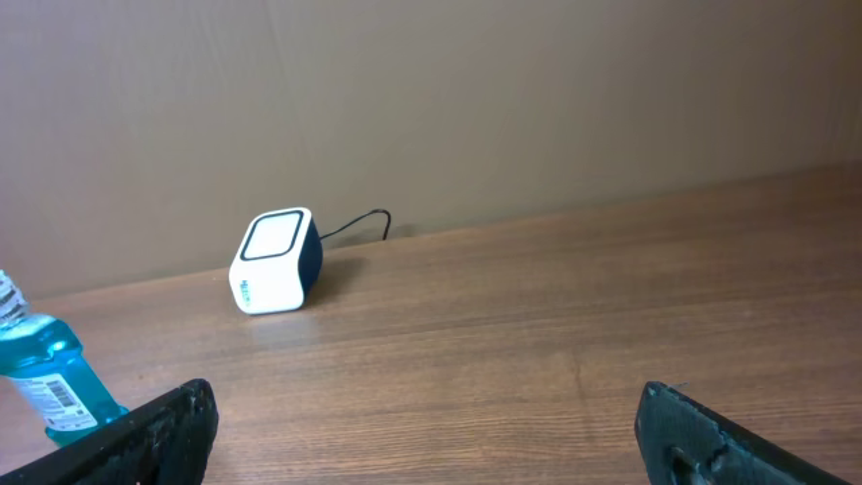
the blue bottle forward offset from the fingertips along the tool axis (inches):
6.8
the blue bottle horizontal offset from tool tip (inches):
left: 10.9
